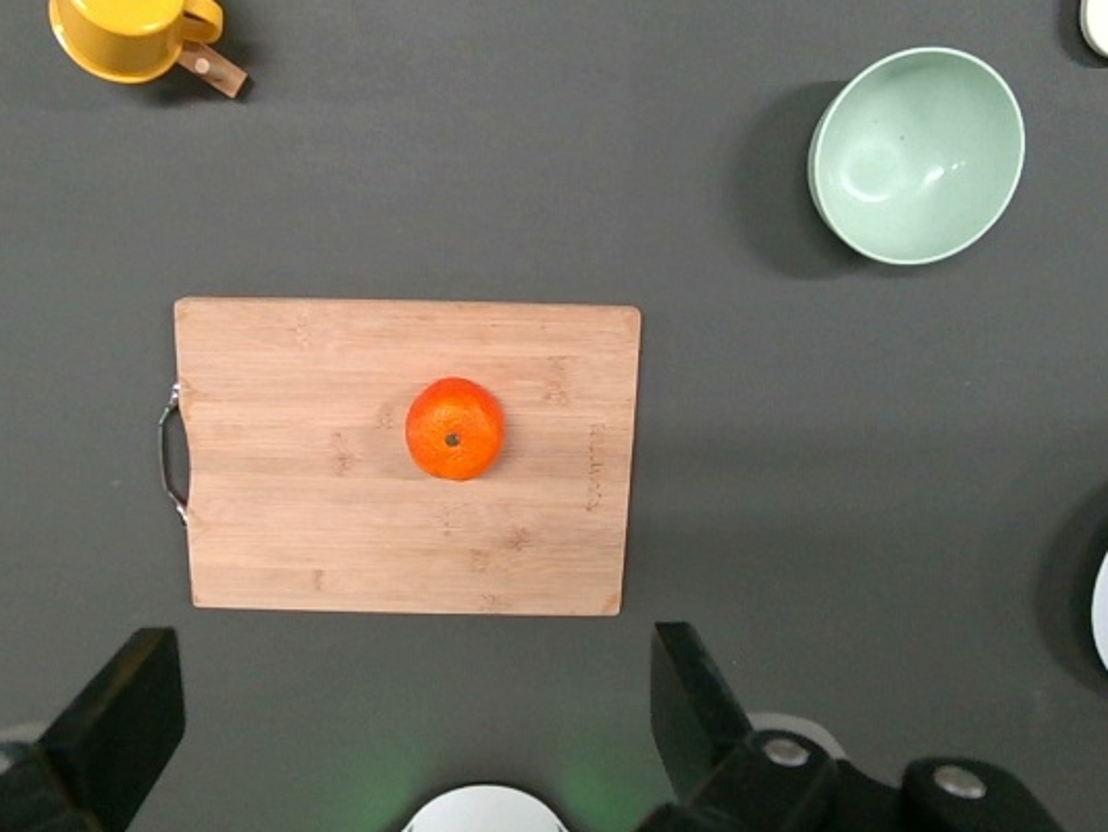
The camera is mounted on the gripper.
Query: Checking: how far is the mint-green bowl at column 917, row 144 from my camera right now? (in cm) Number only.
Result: 55.0
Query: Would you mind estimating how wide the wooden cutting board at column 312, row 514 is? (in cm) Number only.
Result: 32.5
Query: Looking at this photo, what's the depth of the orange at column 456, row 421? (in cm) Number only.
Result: 53.4
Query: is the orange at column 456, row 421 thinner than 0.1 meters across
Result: yes
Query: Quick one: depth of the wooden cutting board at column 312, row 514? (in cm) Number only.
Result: 60.4
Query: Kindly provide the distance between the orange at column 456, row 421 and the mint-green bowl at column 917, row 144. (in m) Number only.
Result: 0.370
